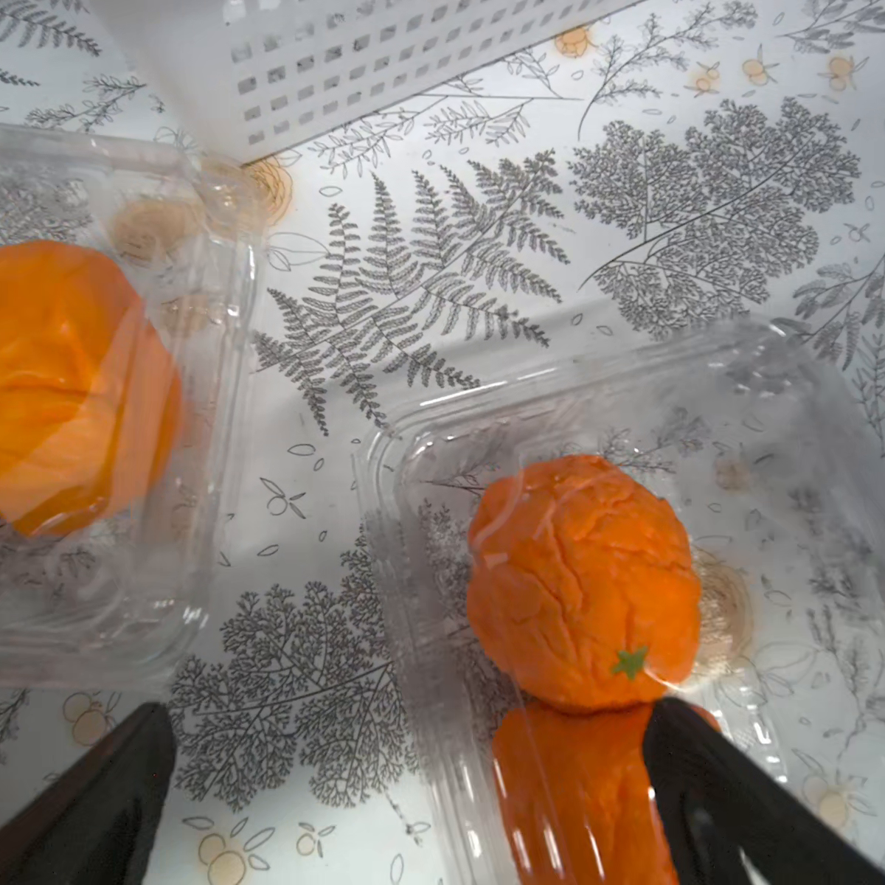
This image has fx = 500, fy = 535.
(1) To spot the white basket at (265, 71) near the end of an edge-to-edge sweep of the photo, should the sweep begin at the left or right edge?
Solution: Right
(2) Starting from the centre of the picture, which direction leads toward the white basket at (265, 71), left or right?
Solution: Left
